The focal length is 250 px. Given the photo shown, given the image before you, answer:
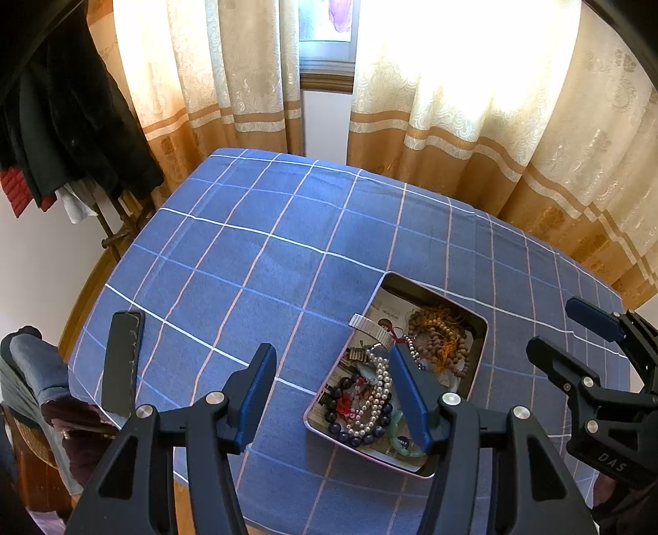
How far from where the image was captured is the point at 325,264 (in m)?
0.353

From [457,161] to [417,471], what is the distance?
75.0 centimetres

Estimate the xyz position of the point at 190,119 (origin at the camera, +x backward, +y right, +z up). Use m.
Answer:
(-0.676, -0.518, 0.603)

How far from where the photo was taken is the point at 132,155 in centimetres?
65.0

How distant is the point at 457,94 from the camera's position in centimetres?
46.1

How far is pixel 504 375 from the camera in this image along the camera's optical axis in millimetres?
277

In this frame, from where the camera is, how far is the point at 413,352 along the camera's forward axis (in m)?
0.265

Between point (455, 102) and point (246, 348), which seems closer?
point (246, 348)

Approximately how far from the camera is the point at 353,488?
0.213m

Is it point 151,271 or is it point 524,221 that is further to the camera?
point 524,221

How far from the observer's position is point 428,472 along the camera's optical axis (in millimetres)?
197

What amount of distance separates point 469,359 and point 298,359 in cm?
20.3

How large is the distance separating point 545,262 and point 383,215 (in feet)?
1.159

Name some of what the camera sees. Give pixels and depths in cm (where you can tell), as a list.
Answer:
- metal watch band (370, 329)
- dark flat phone (123, 362): 25.8 cm
- table (255, 255): 35.5 cm
- shallow rectangular tin (479, 329): 28.2 cm

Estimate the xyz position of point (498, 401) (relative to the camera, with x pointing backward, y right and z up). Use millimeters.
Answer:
(-260, 225, -159)

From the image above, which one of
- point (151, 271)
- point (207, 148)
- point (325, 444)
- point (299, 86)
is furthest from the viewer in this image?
point (207, 148)

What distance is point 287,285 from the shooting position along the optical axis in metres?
0.334

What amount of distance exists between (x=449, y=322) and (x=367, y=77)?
620 mm
